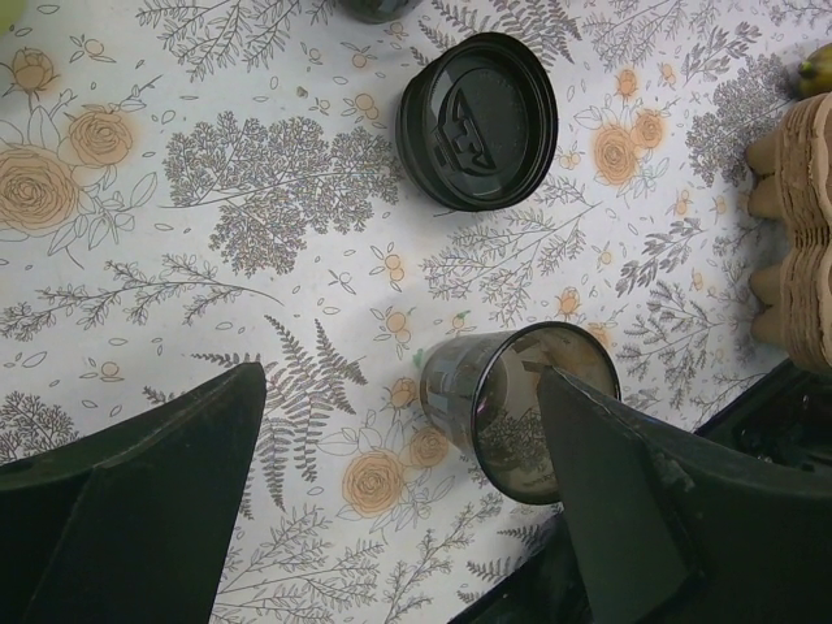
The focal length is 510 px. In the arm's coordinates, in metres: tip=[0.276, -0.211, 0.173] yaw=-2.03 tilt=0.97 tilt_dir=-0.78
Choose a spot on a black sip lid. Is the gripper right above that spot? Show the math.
Black sip lid: at (477, 113)
Going straight down, the gripper lands at: (290, 352)
Offset right in the image: about 0.095 m
Offset up in the image: about 0.136 m
Image right, in the arm's axes = (cos(yaw), sin(yaw)) = (cos(-2.03), sin(-2.03)) = (-0.443, -0.896)
Image up, in the arm's axes = (-sin(yaw), cos(yaw)) = (0.896, -0.443)
Move = offset right * image right + offset up * image up = 0.095 * (-0.443, -0.896) + 0.136 * (0.896, -0.443) = (0.080, -0.145) m
Target = tip + move = (0.276, -0.211) + (0.080, -0.145) = (0.356, -0.356) m
Distance to move = sqrt(0.080^2 + (-0.145)^2) = 0.166 m
Lined up (within 0.02 m)? 0.166 >= 0.02, so no
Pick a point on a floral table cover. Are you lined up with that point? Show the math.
Floral table cover: at (212, 211)
Going straight down, the gripper lands at: (290, 352)
Offset right in the image: about -0.043 m
Offset up in the image: about 0.077 m
Image right, in the arm's axes = (cos(yaw), sin(yaw)) = (cos(-2.03), sin(-2.03)) = (-0.443, -0.896)
Image up, in the arm's axes = (-sin(yaw), cos(yaw)) = (0.896, -0.443)
Move = offset right * image right + offset up * image up = -0.043 * (-0.443, -0.896) + 0.077 * (0.896, -0.443) = (0.088, 0.004) m
Target = tip + move = (0.276, -0.211) + (0.088, 0.004) = (0.364, -0.207) m
Distance to move = sqrt(0.088^2 + 0.004^2) = 0.088 m
Lined up (within 0.02 m)? 0.088 >= 0.02, so no
